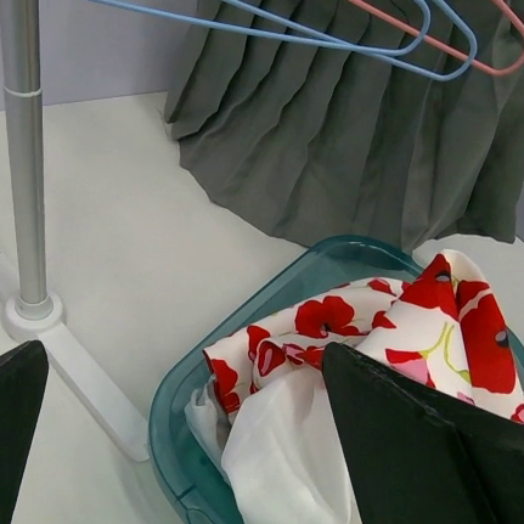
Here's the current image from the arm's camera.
Before grasping the cloth seen at x=437, y=327, should you move the gripper right?
[A] No
[B] Yes
B

In 3D, how far are the fingertips from the teal basket seen at x=193, y=485?
[A] 0.715 metres
[B] 0.323 metres
[C] 0.217 metres
[D] 0.480 metres
C

